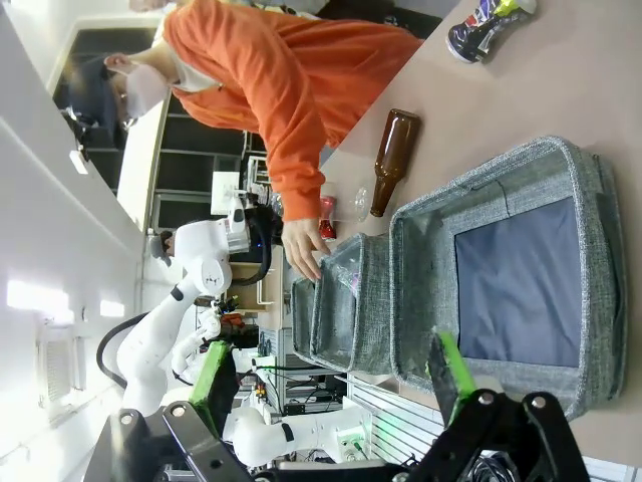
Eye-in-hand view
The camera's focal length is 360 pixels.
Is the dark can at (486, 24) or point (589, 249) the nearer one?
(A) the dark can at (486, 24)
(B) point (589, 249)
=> (B) point (589, 249)
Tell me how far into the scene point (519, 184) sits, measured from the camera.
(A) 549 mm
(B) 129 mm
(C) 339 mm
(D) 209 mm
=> (C) 339 mm
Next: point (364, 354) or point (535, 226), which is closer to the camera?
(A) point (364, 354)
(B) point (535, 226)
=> (B) point (535, 226)
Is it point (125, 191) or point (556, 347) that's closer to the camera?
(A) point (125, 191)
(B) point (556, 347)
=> (B) point (556, 347)
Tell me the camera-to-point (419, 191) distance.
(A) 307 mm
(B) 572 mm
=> (B) 572 mm
